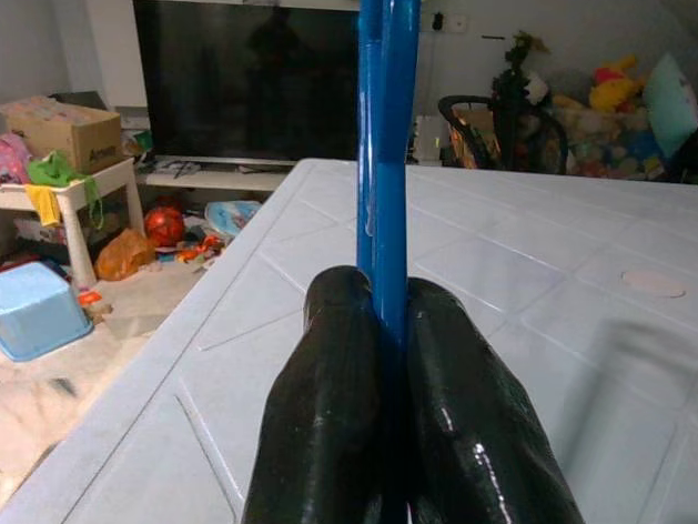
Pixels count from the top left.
Q1. Guess how far the spot at (519, 228) is from the lens. (in centimetres) Tell me briefly.
A1. Depth: 51.3 centimeters.

Q2. closer one? the spot at (452, 274) / the spot at (67, 300)
Tell me briefly.
A2. I'd say the spot at (452, 274).

Q3. Which is the closer of the two, the spot at (376, 318) or the spot at (630, 303)? Tell me briefly.
A3. That's the spot at (376, 318).

